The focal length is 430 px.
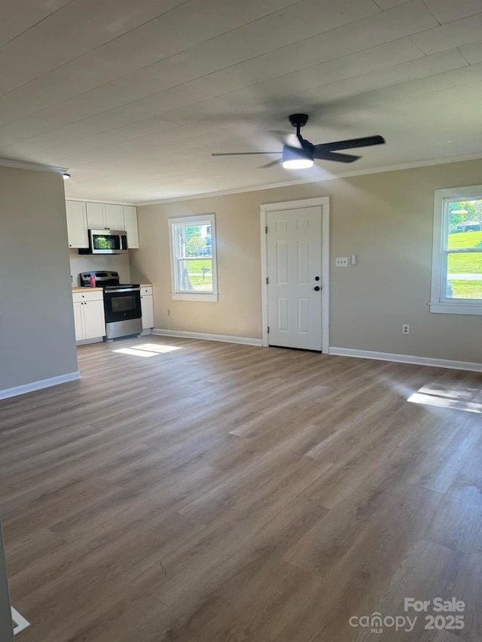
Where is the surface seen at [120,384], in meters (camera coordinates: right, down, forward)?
(-1.36, 0.72, 4.84)

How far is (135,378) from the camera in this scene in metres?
5.10

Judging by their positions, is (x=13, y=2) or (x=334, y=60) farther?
(x=334, y=60)

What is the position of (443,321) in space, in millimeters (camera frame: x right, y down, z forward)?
(2382, 0, 5035)

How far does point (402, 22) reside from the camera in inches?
79.0

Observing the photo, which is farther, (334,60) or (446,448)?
(446,448)

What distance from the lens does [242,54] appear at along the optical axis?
2.25m

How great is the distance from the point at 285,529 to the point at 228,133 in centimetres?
306

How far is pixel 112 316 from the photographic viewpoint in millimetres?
7410

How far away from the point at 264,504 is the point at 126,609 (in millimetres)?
922

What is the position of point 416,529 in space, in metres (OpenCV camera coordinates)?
(0.88, 1.04, 2.14)

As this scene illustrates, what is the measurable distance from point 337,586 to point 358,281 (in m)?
4.32

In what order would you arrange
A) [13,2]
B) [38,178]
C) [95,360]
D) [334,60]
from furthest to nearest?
[95,360]
[38,178]
[334,60]
[13,2]

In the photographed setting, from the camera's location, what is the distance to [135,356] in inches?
248

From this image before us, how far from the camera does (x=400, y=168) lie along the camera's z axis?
5113mm

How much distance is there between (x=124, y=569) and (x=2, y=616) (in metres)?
0.84

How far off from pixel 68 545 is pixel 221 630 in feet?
3.06

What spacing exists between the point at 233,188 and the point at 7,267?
11.2 feet

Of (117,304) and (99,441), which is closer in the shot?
(99,441)

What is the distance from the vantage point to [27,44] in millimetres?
2088

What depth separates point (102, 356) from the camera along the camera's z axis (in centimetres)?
634

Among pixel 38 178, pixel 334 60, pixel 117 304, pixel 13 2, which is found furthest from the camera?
pixel 117 304

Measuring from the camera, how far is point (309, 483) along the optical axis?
8.57 ft
